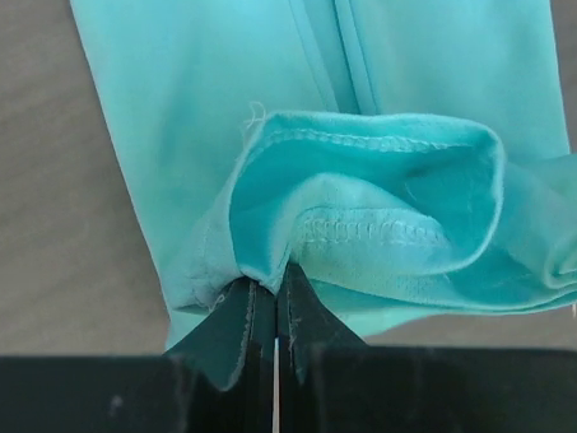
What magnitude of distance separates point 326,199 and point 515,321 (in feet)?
0.63

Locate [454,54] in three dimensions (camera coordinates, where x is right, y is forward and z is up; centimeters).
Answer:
(8.1, 24.3, 8.0)

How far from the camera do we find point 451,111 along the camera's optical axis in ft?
0.80

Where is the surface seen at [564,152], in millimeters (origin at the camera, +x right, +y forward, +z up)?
(138, 249, 32)

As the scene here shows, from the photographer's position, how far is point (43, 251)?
0.23m

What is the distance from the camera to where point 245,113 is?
0.754 feet

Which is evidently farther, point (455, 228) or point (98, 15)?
point (98, 15)

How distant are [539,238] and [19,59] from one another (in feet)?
0.72

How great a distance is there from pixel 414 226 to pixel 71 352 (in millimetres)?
182

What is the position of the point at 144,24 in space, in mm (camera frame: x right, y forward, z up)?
(-63, 218, 85)

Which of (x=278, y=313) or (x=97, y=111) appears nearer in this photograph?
(x=278, y=313)

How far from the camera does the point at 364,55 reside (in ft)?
0.78

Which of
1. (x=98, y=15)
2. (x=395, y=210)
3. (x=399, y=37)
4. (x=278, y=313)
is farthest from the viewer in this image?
(x=399, y=37)

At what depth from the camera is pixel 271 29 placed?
227 mm

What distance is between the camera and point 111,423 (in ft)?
0.10

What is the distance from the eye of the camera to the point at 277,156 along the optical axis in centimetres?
13.7

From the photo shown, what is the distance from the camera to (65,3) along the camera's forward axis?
0.708ft

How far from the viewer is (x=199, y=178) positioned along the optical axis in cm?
23.0

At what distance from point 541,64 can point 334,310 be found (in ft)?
0.59

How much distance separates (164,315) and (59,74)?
121 millimetres

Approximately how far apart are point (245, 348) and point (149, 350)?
18.0 centimetres

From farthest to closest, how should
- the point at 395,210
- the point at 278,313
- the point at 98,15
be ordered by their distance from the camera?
1. the point at 98,15
2. the point at 395,210
3. the point at 278,313
